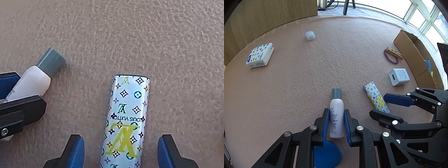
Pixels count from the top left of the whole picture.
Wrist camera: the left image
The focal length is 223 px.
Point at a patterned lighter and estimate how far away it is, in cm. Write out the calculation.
Location: (124, 140)
Edges: (103, 141), (142, 146)
Size in the image = sqrt((142 - 103)**2 + (146 - 141)**2) = 39 px
Actual size ~ 2.2 cm
Depth = focal length * actual size / size in the image = 223 * 2.2 / 39 = 12.6 cm
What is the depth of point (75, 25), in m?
0.168
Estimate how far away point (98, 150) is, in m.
0.133
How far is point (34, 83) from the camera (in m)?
0.137
